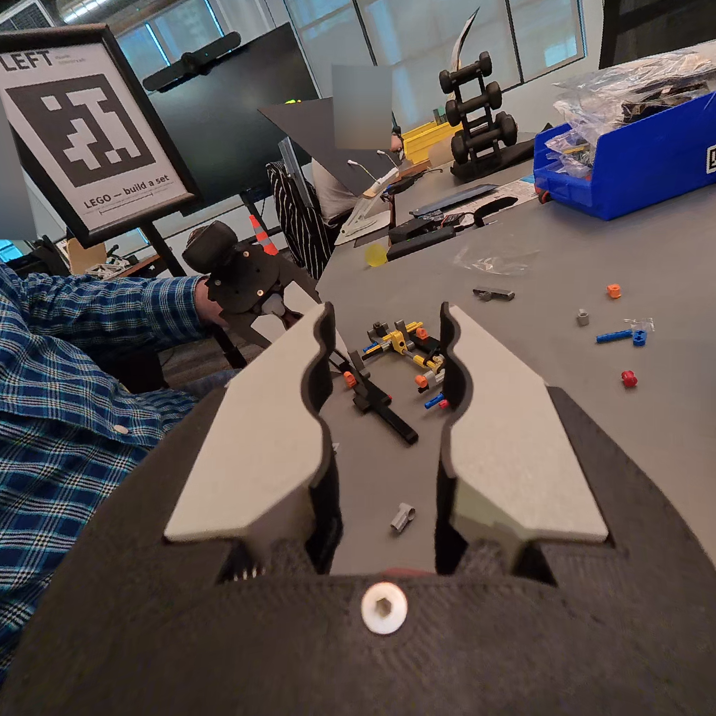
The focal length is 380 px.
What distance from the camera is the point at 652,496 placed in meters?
0.064

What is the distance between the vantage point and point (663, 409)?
209mm

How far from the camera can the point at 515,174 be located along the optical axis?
93.2 cm

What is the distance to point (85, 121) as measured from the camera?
2.262 feet

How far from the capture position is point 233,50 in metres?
3.096

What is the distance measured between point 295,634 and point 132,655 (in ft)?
0.062

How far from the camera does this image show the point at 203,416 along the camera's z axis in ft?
0.288

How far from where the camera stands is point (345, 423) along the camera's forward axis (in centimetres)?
33.0

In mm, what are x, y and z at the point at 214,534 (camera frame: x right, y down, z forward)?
(-22, 28, 65)

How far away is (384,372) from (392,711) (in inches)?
13.10

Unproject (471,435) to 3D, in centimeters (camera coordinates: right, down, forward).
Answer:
(2.4, 1.6, 7.9)

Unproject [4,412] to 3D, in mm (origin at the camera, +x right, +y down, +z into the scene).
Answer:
(-226, 34, 272)

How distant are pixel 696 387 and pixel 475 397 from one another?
0.214 meters

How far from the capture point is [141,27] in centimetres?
414.6

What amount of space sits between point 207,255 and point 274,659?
12.42 inches

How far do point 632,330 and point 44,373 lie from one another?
17.47 inches

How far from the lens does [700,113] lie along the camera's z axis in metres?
0.368

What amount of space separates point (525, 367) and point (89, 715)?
3.75 inches
